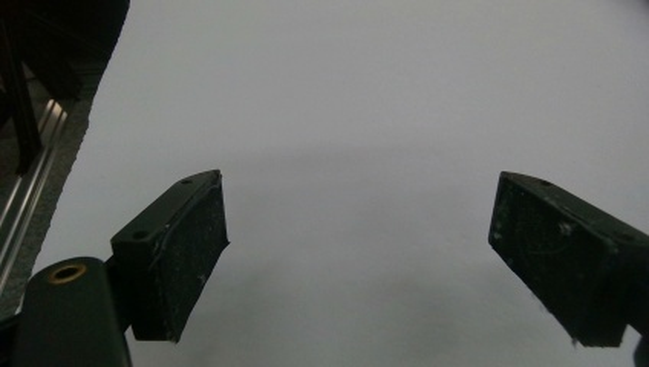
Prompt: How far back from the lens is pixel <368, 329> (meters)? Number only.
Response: 0.119

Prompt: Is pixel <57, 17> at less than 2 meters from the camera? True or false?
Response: True.

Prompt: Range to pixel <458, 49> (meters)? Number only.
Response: 0.213

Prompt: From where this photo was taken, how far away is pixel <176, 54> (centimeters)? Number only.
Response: 21.3

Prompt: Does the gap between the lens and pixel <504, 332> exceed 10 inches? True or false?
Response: False.

